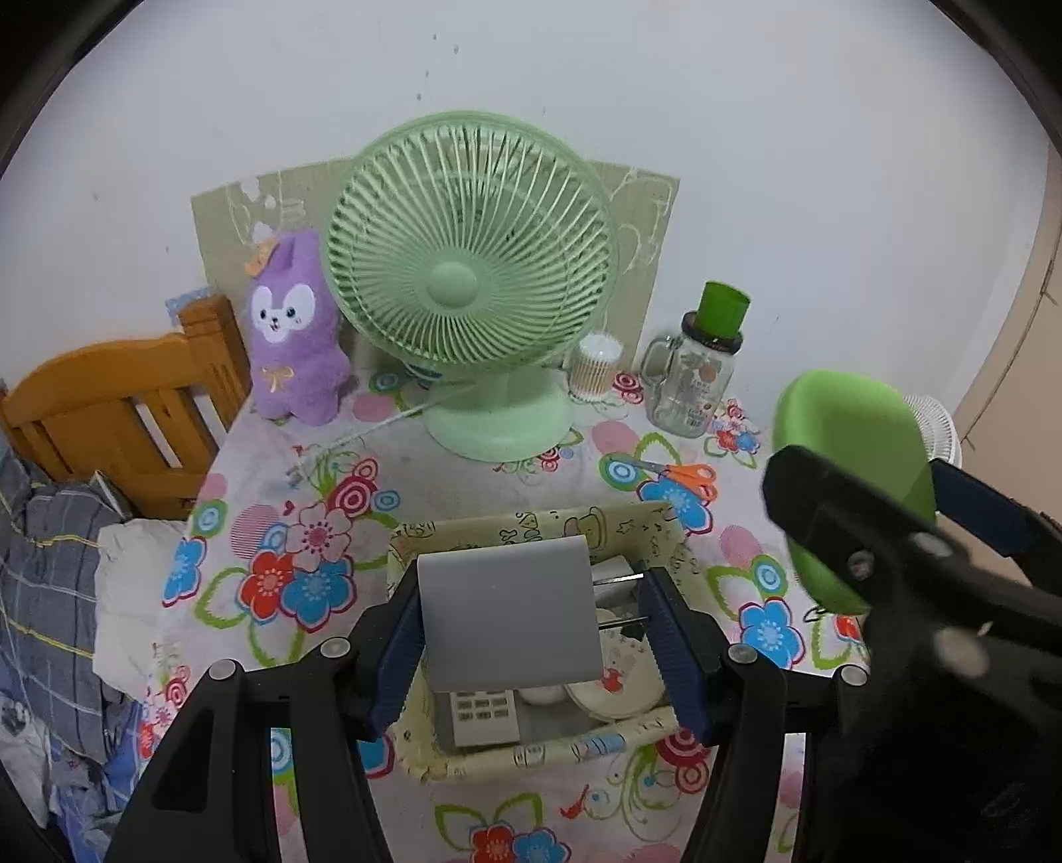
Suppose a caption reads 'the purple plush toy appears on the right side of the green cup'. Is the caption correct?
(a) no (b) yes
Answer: (a)
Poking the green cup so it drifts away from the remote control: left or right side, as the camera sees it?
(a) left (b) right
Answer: (a)
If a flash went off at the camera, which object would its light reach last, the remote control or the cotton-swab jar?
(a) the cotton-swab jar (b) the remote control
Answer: (a)
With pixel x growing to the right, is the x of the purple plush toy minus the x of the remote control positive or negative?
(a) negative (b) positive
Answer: (a)
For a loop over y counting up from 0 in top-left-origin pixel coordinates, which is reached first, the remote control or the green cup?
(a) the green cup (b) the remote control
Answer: (a)
